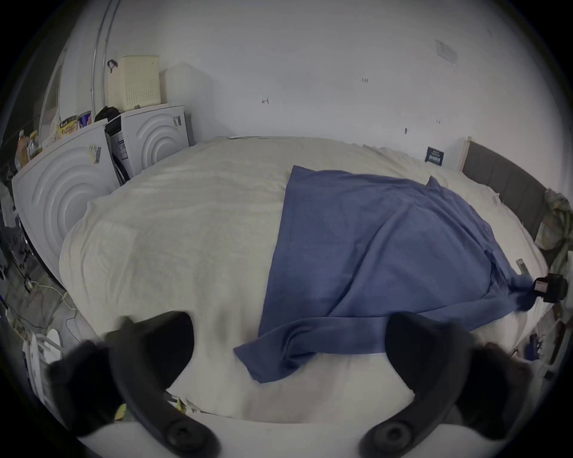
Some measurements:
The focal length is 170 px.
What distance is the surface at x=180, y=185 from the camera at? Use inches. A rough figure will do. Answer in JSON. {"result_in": 16}
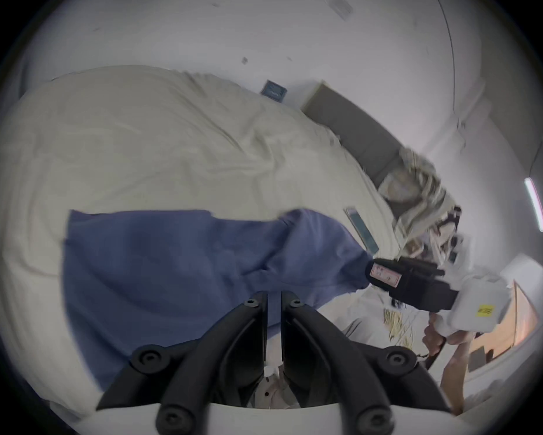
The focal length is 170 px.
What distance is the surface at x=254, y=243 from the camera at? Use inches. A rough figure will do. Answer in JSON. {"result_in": 8}
